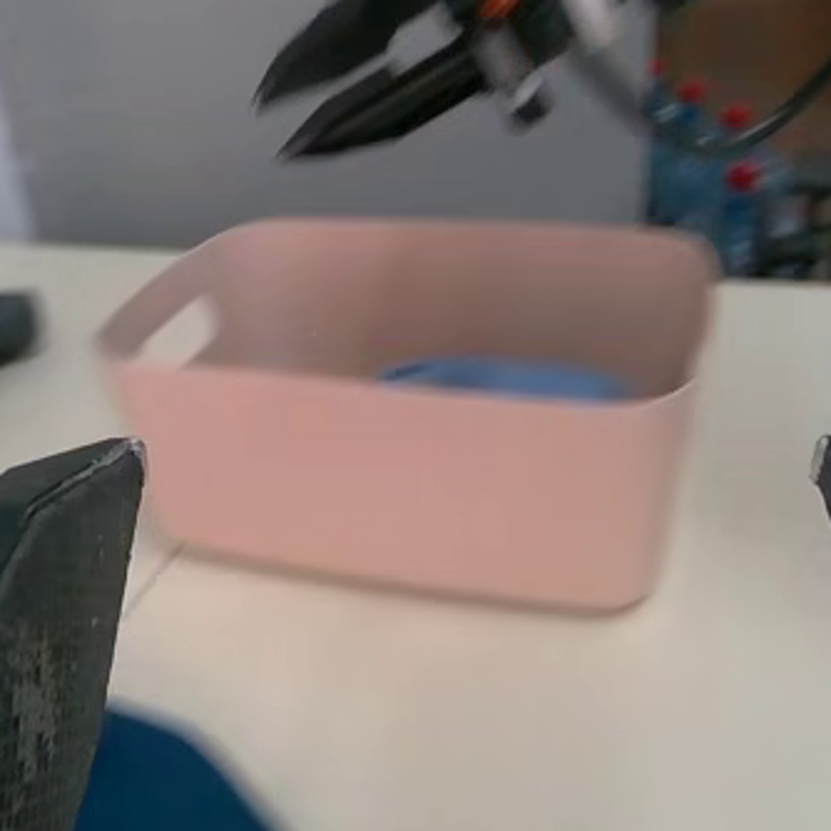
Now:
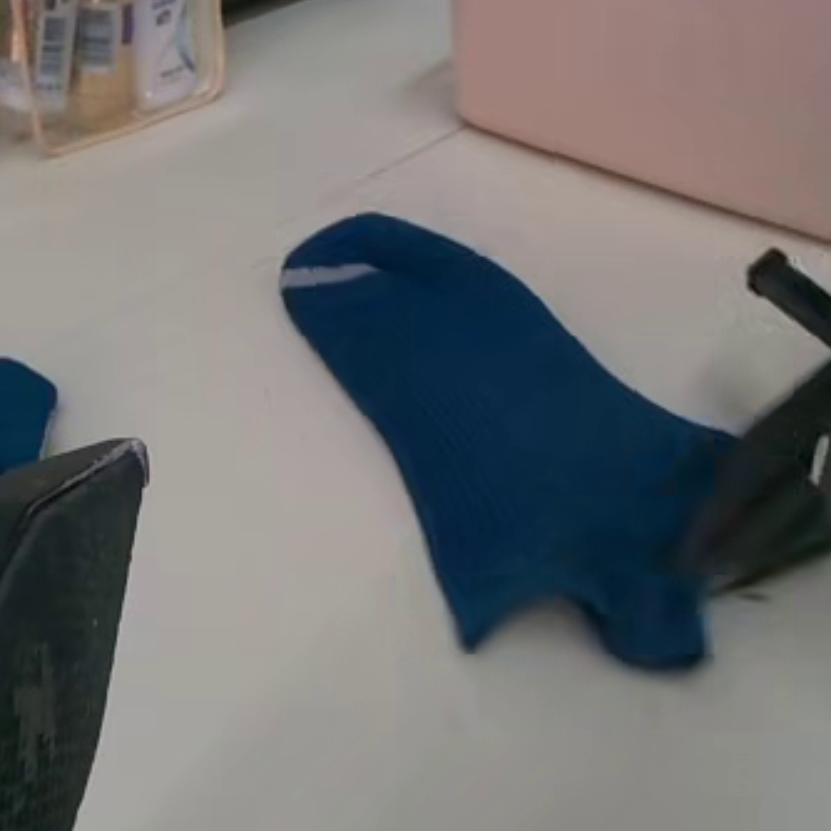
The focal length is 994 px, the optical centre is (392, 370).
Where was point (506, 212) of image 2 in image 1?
[251, 681]
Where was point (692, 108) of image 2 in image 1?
[419, 512]
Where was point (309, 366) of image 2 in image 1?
out of view
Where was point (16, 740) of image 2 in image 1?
on the gripper
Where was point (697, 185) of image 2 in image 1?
[447, 580]
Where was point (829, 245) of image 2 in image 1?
[598, 609]
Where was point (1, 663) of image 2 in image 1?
on the gripper
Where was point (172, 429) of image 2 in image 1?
out of view
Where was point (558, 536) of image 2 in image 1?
out of view
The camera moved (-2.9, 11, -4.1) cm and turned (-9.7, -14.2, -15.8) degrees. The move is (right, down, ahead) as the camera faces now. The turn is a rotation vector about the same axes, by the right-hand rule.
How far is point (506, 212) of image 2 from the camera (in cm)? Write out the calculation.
In image 1: (251, 681)
Lens distortion: small
Without the rotation = (251, 681) rotated by (9.7, 14.2, 15.8) degrees = (444, 488)
Parallax in y = 488 - 212 = 276 px
Pixels from centre = 488 - 370 = 118 px
Depth = (focal length · move down - pixels from centre · move ahead) / parallax = (994 · 11 - 118 · (-4.1)) / 276 = (10934 - (-483.8)) / 276 = 11417.8 / 276 = 41.4 cm
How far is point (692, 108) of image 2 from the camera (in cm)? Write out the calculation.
In image 1: (419, 512)
Lens distortion: small
Without the rotation = (419, 512) rotated by (9.7, 14.2, 15.8) degrees = (650, 383)
Parallax in y = 383 - 108 = 275 px
Pixels from centre = 383 - 370 = 13 px
Depth = (focal length · move down - pixels from centre · move ahead) / parallax = (994 · 11 - 13 · (-4.1)) / 275 = (10934 - (-53.3)) / 275 = 10987.3 / 275 = 40.0 cm
